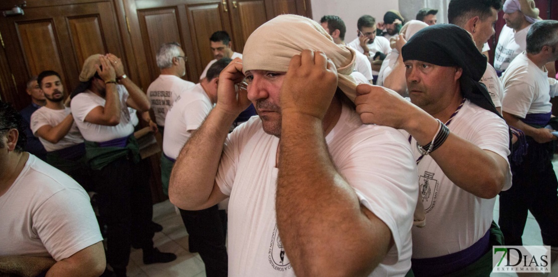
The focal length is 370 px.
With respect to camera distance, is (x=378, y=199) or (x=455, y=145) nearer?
(x=378, y=199)

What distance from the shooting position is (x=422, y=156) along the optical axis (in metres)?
1.39

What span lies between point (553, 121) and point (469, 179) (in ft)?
7.05

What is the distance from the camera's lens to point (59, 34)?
3.64m

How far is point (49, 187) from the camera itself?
1491mm

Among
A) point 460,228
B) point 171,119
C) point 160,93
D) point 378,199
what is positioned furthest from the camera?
point 160,93

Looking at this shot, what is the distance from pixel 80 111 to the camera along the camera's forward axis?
2893 mm

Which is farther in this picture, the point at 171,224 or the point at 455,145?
the point at 171,224

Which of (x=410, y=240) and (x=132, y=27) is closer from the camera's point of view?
(x=410, y=240)

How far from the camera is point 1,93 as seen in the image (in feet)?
11.4

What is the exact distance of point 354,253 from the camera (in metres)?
0.71

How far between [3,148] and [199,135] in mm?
901

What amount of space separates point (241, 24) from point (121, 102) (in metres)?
1.82

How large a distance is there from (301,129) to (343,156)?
171 millimetres

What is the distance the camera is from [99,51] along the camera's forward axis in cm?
380

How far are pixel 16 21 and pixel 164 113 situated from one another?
1585mm

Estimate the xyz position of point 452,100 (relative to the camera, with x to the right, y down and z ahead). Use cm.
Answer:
(70, -15, 152)

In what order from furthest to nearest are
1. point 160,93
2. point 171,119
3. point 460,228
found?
point 160,93 → point 171,119 → point 460,228

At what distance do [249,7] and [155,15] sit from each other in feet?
3.62

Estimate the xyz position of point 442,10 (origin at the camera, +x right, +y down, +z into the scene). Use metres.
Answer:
(2.19, -1.71, 5.00)

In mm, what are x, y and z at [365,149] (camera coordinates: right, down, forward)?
(203, 27, 880)

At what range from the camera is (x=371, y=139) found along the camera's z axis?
0.91m

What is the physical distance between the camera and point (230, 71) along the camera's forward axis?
1241 millimetres
